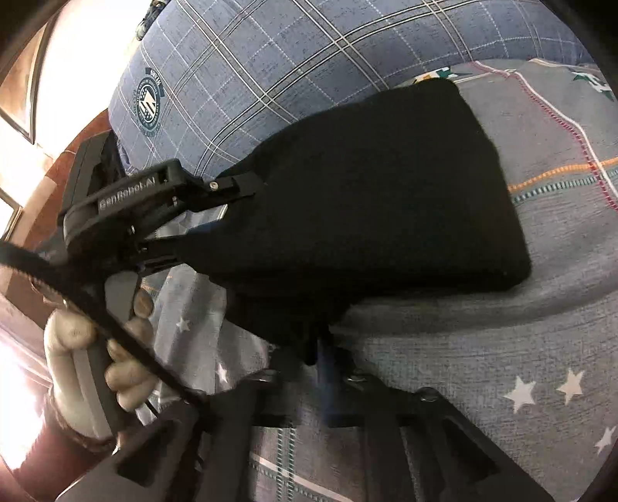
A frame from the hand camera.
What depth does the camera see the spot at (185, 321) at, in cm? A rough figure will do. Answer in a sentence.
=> From where the picture was taken, the spot at (185, 321) is about 24 centimetres away.
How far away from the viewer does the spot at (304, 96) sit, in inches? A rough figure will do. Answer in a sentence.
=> Looking through the camera, the spot at (304, 96) is about 12 inches away.
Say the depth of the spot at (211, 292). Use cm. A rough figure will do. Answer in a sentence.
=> The estimated depth of the spot at (211, 292) from the camera is 24 centimetres.
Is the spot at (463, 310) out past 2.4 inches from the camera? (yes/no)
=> yes
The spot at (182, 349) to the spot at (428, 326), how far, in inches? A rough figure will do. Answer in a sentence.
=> Taking depth into account, the spot at (182, 349) and the spot at (428, 326) are 10 inches apart.
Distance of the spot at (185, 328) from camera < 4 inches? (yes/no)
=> no
